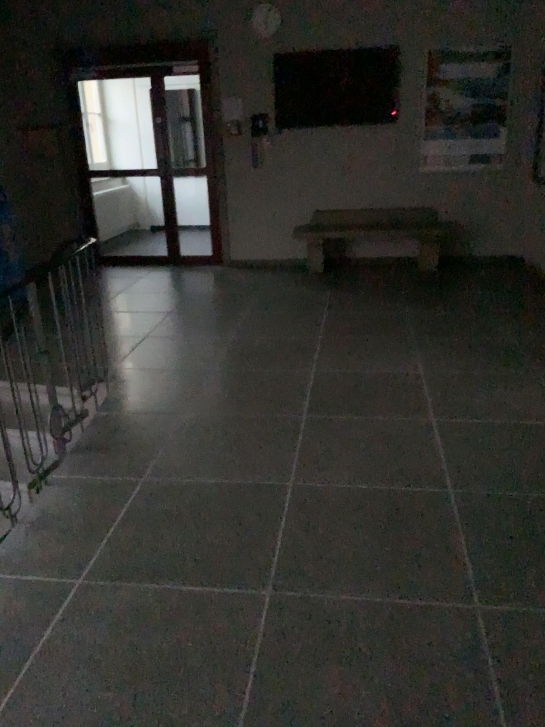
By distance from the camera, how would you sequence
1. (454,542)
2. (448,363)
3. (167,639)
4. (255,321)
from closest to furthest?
(167,639), (454,542), (448,363), (255,321)

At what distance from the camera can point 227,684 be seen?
173 centimetres

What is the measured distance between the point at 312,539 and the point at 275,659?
0.57 m

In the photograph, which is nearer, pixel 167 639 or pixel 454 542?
pixel 167 639

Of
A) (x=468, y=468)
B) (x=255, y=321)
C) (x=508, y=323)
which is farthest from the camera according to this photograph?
(x=255, y=321)

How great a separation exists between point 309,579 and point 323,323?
2905 mm

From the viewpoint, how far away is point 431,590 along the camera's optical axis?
6.73 feet

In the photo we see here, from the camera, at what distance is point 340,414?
10.9ft

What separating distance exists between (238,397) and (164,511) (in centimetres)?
115

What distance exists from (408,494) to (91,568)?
1303mm

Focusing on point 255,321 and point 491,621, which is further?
point 255,321

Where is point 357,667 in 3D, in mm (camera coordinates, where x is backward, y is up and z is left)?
(-1770, -907, -251)

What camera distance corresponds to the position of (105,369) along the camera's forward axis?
4.09m

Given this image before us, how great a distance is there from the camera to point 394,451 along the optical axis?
114 inches

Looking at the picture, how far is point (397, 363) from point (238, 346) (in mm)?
1160

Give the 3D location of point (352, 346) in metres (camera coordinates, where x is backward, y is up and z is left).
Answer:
(-4.30, 0.06, -0.57)

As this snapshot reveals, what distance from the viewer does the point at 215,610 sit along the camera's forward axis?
6.57ft

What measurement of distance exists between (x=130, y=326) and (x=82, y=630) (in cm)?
326

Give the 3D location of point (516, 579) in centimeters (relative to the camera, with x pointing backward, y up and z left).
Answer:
(-209, -77, -84)

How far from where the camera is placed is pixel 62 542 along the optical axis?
2.38 m

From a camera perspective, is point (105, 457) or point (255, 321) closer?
point (105, 457)

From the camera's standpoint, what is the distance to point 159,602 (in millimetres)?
2053

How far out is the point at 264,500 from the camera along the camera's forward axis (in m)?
2.59
